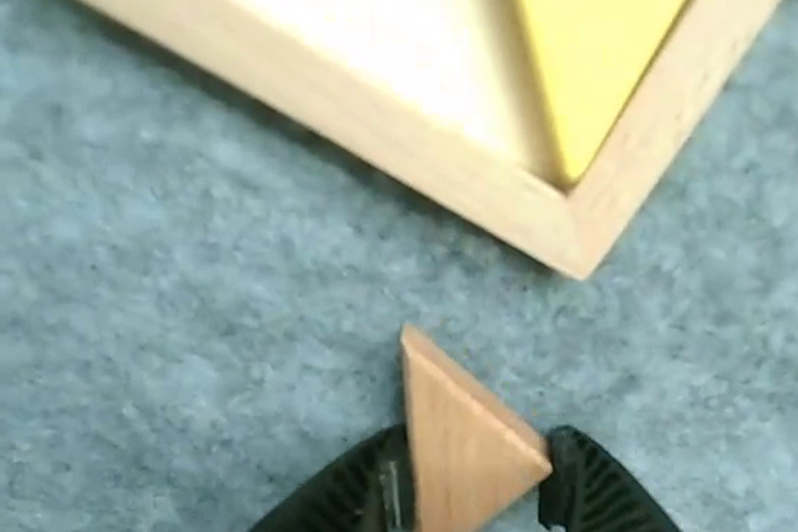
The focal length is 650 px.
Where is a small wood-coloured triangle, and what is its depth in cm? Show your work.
Position in the image: (464, 454)
Edges: (409, 447), (539, 435)
Span in pixels = √((539 − 409)² + (447 − 435)²) = 131 px
Physical span ≈ 2.3 cm
Distance = focal length × physical span ÷ span in pixels = 650 × 2.3 ÷ 131 = 11.4 cm
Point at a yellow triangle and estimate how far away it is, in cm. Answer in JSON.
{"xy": [594, 41], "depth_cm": 8.5}
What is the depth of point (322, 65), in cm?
8.7
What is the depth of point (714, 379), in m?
0.114
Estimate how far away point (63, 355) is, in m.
0.113
